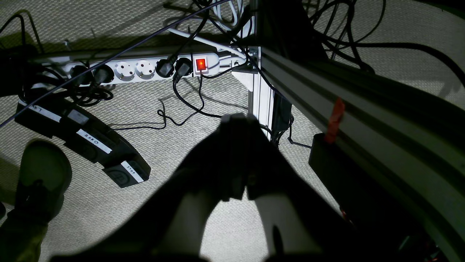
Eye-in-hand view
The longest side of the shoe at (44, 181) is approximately 214mm.
